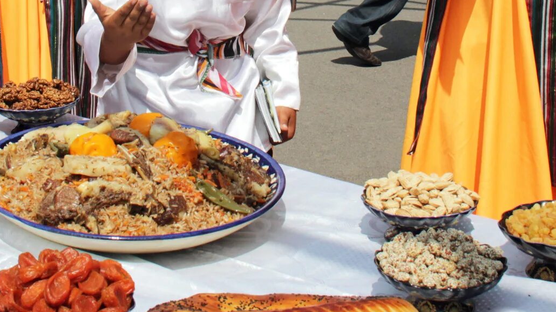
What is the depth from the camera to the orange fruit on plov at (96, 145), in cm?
196.2
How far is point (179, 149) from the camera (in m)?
2.004
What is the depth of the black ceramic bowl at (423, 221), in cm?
177.1
